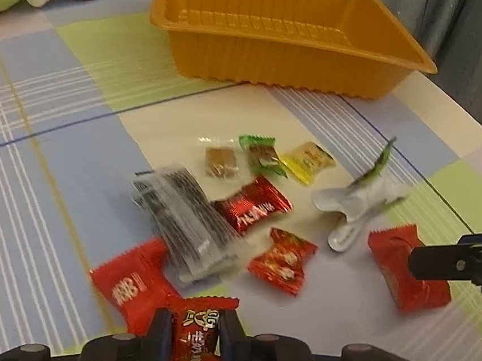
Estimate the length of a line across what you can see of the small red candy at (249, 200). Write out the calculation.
Real span ≈ 2.6 cm
Endpoints: (242, 187), (261, 220)
Span in pixels = √((261 − 242)² + (220 − 187)²) = 38 px
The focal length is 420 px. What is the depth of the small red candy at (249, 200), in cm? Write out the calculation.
Depth = focal length × real span ÷ span in pixels = 420 × 2.6 ÷ 38 = 28.7 cm
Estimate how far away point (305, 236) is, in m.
0.28
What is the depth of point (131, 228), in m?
0.27
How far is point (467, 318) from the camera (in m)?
0.25
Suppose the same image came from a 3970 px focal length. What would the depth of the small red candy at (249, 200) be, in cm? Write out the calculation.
Depth = focal length × real span ÷ span in pixels = 3970 × 2.6 ÷ 38 = 271.6 cm
